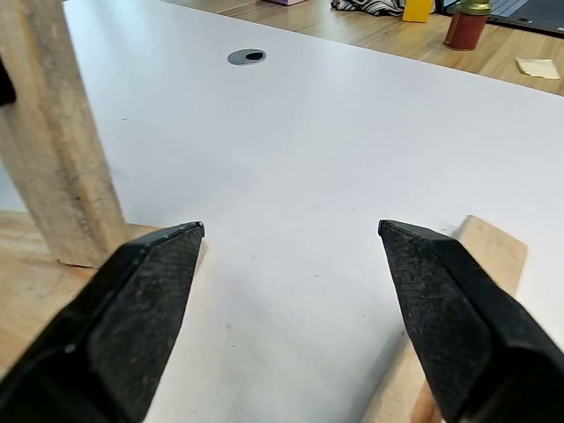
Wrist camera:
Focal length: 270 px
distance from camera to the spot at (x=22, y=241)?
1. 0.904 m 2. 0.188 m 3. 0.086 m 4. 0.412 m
2.
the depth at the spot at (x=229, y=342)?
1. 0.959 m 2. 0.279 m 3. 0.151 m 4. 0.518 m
3.
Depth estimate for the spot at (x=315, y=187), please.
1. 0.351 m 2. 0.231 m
2.
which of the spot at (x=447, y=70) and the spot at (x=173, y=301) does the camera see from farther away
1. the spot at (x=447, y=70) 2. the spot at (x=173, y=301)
1.
